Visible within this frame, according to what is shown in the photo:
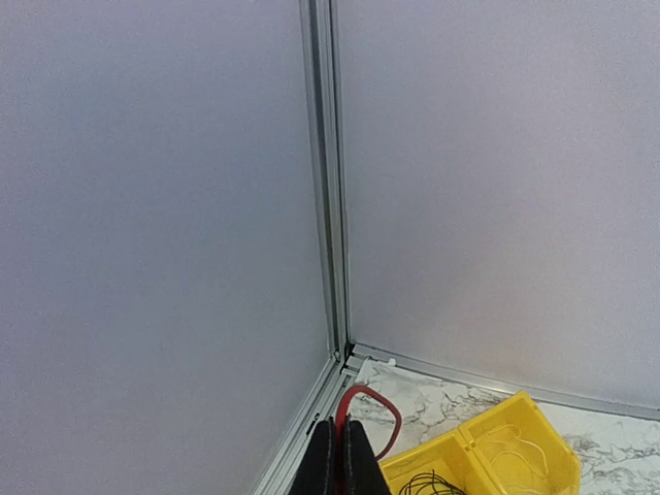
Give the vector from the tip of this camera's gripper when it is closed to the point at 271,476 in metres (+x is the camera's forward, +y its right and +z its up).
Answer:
(0.356, -0.099, -0.285)

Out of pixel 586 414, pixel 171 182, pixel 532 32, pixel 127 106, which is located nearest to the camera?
pixel 127 106

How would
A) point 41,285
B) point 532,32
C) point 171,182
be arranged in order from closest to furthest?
1. point 41,285
2. point 171,182
3. point 532,32

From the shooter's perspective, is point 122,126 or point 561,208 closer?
point 122,126

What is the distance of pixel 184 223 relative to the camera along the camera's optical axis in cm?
24.6

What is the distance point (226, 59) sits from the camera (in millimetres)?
240

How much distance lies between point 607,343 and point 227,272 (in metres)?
0.525

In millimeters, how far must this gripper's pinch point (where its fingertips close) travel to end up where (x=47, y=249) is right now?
176

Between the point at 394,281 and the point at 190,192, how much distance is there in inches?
13.32

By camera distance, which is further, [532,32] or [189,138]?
[532,32]

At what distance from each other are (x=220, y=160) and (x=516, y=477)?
21.38 inches

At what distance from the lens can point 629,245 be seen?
316 mm

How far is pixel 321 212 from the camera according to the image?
1.515ft

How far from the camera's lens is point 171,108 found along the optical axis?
20.7 cm

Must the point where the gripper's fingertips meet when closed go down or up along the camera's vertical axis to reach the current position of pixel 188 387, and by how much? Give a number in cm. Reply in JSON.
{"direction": "down", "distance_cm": 6.7}

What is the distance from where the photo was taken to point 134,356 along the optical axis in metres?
0.218

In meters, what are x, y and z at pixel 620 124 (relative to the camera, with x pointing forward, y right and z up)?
(0.256, 0.290, 0.133)

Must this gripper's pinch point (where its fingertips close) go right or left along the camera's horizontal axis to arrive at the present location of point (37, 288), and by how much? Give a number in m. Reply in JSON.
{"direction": "left", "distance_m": 0.165}

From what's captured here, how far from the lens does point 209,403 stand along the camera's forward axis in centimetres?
31.5

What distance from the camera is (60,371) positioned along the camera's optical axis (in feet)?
0.520

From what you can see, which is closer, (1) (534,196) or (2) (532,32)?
(2) (532,32)

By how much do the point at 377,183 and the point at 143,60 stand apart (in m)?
0.311

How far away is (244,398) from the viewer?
0.378m

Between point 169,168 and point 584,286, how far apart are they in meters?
0.477

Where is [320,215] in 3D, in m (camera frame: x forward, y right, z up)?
(0.464, -0.022, 0.053)

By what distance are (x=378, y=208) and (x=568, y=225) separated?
9.50 inches

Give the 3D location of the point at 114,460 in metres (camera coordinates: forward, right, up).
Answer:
(0.200, -0.173, -0.160)
